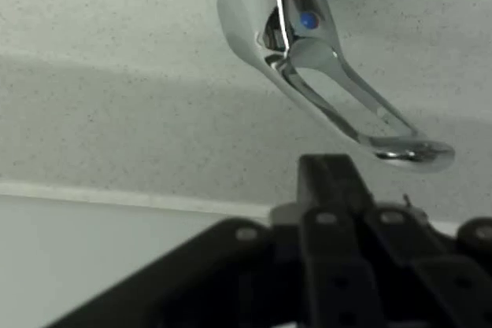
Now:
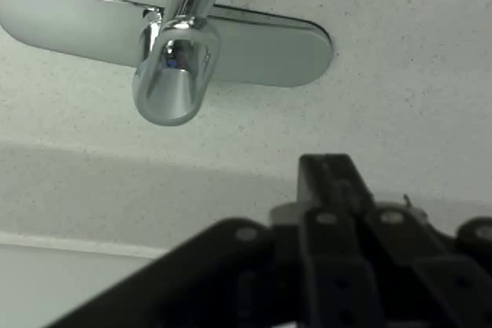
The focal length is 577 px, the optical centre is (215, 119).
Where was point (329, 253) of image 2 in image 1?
on the gripper
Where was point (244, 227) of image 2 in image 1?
on the gripper
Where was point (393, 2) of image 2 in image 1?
out of view
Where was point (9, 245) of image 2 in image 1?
[34, 198]
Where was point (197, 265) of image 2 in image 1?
on the gripper
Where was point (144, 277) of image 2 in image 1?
on the gripper
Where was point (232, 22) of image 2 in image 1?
out of view
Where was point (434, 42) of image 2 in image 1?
out of view
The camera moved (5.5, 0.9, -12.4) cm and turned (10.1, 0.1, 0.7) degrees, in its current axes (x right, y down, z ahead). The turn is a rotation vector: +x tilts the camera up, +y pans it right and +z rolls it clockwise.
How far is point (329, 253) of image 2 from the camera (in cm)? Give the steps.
Match in image 1: it moves with the camera, so can't triangulate
Estimated depth ~ 10.9 cm
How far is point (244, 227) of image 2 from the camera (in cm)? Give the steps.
Match in image 1: it moves with the camera, so can't triangulate
Estimated depth ~ 12.1 cm
